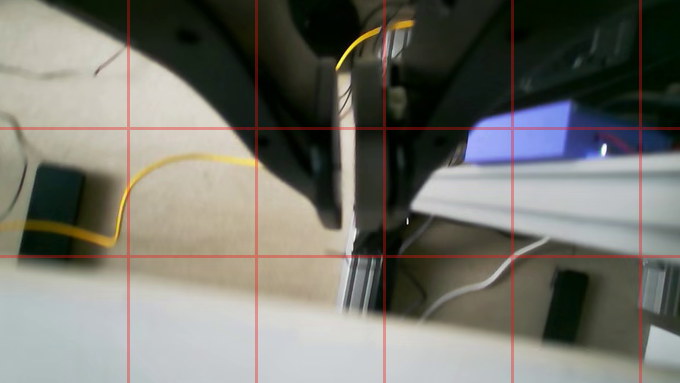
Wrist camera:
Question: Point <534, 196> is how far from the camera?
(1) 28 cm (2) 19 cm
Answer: (1) 28 cm

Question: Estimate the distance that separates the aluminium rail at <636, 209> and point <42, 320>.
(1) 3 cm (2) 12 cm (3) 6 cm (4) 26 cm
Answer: (4) 26 cm

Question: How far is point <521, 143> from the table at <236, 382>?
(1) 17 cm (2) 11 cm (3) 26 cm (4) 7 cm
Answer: (3) 26 cm

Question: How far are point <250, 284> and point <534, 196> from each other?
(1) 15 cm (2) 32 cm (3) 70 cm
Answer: (3) 70 cm

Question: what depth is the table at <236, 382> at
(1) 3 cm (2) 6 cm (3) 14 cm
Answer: (3) 14 cm

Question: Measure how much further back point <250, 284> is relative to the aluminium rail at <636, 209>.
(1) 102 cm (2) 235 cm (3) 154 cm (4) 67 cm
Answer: (4) 67 cm

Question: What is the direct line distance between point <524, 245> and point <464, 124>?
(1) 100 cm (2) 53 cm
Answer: (1) 100 cm

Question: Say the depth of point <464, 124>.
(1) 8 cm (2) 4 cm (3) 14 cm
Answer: (1) 8 cm

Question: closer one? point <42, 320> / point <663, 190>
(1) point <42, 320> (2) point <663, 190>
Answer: (1) point <42, 320>

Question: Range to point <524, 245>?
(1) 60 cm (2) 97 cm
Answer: (2) 97 cm

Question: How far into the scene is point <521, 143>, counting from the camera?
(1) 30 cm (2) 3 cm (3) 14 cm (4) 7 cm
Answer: (1) 30 cm

